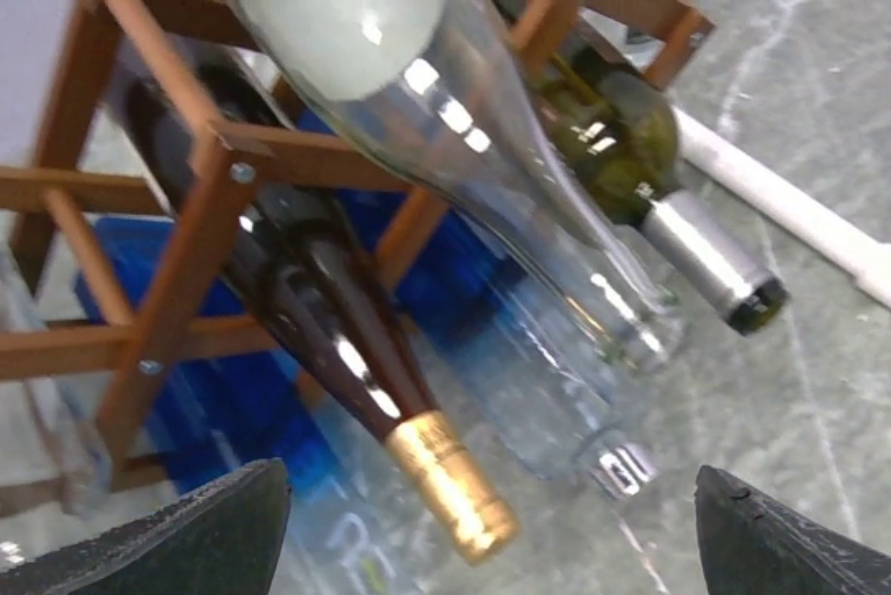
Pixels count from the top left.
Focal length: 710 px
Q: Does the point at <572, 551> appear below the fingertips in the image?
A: yes
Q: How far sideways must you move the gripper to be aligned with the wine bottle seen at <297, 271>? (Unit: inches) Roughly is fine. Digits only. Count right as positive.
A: -4
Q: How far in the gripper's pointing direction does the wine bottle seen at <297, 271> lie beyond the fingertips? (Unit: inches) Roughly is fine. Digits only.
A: 6
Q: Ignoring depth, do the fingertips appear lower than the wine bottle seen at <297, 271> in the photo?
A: yes
